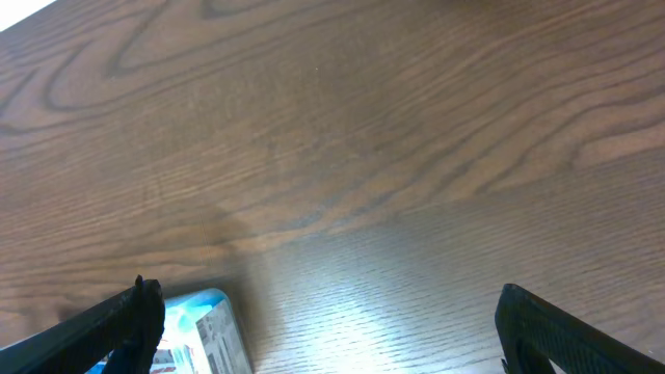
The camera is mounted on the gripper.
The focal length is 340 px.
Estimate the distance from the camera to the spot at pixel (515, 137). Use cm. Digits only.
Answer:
28.5
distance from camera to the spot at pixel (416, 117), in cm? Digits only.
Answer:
30.4
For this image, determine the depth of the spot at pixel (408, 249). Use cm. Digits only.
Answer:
31.2
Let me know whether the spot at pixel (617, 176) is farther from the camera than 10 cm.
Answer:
Yep.
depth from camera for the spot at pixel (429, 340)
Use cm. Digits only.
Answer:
31.2
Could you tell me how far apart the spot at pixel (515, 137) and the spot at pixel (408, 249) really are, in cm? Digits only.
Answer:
13.4
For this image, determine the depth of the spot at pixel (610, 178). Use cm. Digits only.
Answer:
27.0
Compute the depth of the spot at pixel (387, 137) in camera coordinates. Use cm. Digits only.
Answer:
31.2
